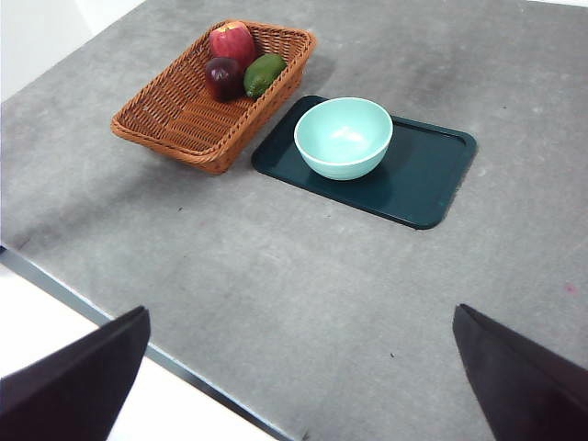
the depth at the plate at 423,174? Answer in inches. About 20.4 inches.
Work out which of the bowl at 344,138 and the spot at pixel 293,35 is closer to the camera. The bowl at 344,138.
How much is the distance from the plate at 423,174 to the spot at pixel 121,159? Answer in inches. About 17.2 inches.
The spot at pixel 62,74 vs the spot at pixel 121,159: is the first one nearer the camera? No.
